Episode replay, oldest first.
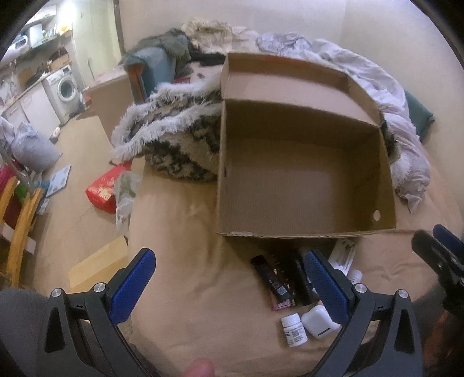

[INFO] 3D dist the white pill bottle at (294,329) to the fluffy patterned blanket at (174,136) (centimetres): 35.3
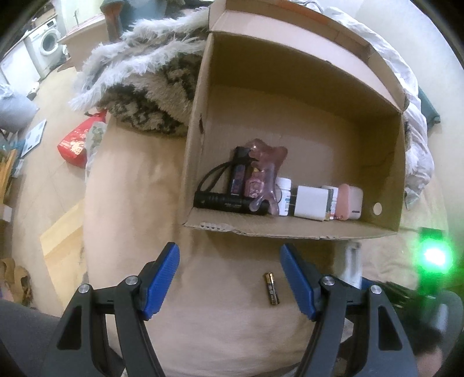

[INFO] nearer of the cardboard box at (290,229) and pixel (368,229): cardboard box at (290,229)
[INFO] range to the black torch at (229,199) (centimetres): 20.5
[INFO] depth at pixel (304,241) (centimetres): 22.3
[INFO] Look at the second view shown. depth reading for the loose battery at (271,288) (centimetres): 19.5
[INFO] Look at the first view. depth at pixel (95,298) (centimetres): 5.2
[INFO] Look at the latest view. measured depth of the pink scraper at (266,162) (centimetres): 21.5
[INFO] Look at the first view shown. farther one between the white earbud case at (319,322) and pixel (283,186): pixel (283,186)
